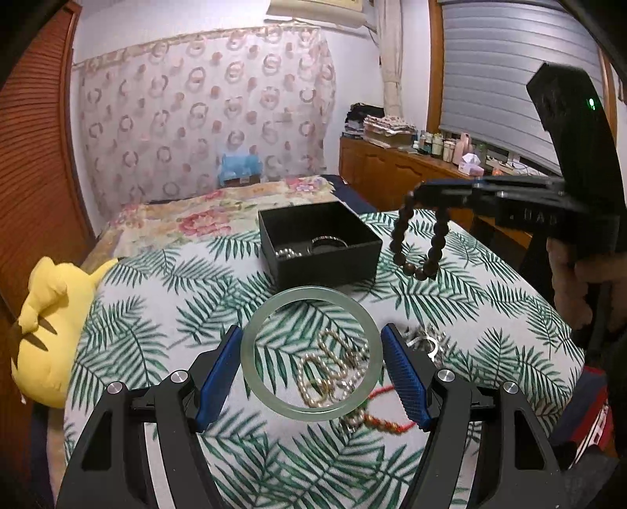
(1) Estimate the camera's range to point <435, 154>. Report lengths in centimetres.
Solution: 153.9 centimetres
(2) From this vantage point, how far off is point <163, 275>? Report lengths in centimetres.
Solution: 30.2 centimetres
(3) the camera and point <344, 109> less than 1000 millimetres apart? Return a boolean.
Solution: false
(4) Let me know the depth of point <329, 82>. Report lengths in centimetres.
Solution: 174.3 centimetres
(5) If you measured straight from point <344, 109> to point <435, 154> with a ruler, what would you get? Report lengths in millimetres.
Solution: 1022 millimetres
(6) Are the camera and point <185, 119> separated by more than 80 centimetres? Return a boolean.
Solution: true
